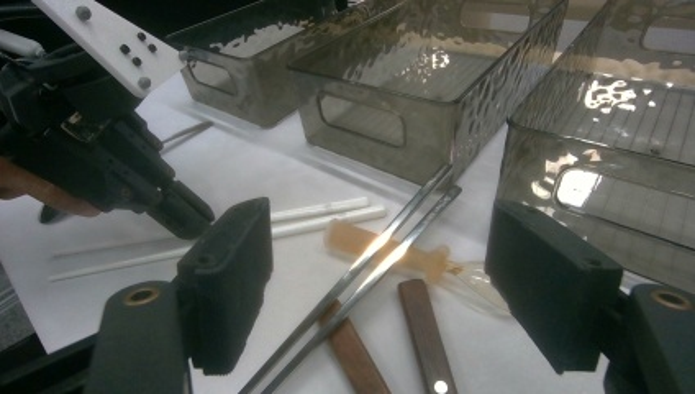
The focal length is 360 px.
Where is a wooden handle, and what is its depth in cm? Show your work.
Position in the image: (438, 378)
Edge pixels: (413, 341), (439, 335)
Span in the image = √((439 - 413)² + (341 - 335)²) = 27 px
Real span ≈ 1.3 cm
Depth = focal length × real span / span in the image = 360 × 1.3 / 27 = 17.3 cm
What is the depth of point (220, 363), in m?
0.070
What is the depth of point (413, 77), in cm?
41.9
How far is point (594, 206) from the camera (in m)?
0.238
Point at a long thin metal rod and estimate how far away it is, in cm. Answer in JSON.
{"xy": [443, 174], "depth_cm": 25.4}
